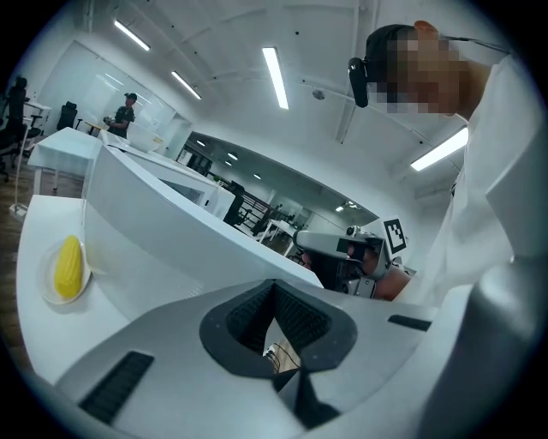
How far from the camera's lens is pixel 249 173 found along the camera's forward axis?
4.787m

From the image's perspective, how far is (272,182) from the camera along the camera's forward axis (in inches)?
184.32

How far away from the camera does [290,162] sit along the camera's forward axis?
3.324 meters

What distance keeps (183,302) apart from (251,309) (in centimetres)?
4.5

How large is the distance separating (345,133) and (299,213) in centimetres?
306.2

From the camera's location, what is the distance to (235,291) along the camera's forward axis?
3.36 inches

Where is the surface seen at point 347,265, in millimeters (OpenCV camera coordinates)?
(121, 80, 189)

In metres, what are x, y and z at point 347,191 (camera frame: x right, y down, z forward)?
(1.867, -0.640, 2.982)

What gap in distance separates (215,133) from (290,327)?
5313 mm

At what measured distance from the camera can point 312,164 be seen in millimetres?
3161

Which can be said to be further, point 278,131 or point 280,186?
point 280,186

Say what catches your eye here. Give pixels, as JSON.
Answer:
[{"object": "cob", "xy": [68, 266]}, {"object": "door", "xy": [171, 231]}]

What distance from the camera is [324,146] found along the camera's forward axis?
117.73 inches

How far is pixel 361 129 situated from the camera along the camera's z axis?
2248 mm

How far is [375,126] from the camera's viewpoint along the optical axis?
197.2cm

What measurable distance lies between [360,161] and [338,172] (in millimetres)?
661

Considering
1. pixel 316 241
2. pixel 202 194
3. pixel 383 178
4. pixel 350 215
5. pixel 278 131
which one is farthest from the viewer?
pixel 350 215

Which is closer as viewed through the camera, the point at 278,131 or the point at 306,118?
the point at 306,118
